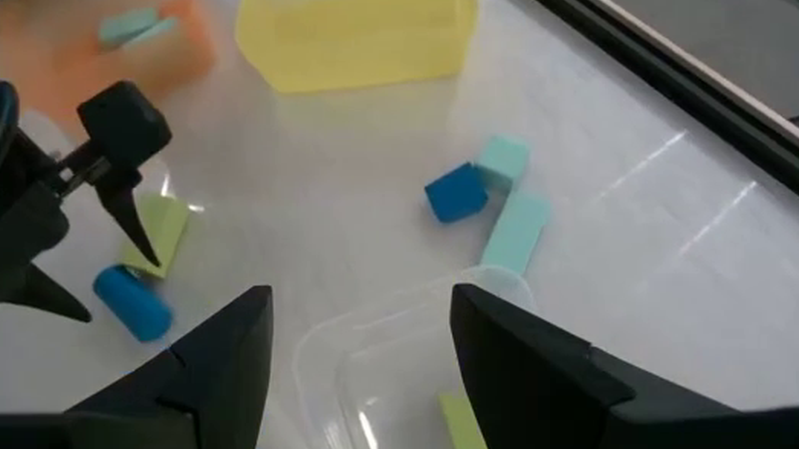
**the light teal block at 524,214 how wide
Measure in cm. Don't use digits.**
Three centimetres.

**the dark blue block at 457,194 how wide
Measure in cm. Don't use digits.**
Four centimetres.

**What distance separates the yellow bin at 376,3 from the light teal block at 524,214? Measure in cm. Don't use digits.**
Twenty-four centimetres.

